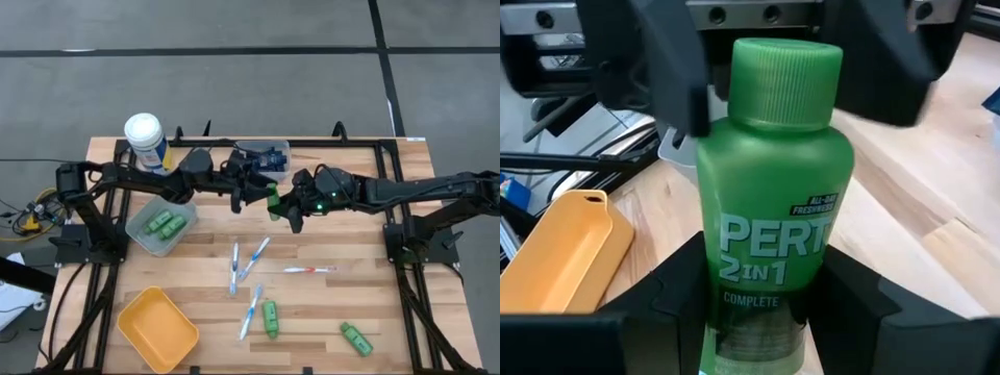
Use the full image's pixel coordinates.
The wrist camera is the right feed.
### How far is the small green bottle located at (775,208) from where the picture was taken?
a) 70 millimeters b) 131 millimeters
a

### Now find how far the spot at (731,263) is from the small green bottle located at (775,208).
17 millimeters.

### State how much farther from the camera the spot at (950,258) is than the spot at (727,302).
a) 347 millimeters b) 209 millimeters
b

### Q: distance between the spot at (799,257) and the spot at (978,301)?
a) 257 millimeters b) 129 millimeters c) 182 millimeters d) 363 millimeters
a

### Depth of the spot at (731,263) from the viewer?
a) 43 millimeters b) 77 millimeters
b

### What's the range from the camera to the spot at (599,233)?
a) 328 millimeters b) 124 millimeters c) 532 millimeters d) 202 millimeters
c

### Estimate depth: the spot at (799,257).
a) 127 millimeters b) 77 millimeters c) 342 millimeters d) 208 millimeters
b

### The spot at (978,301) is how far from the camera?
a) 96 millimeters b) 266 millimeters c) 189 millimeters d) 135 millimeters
b

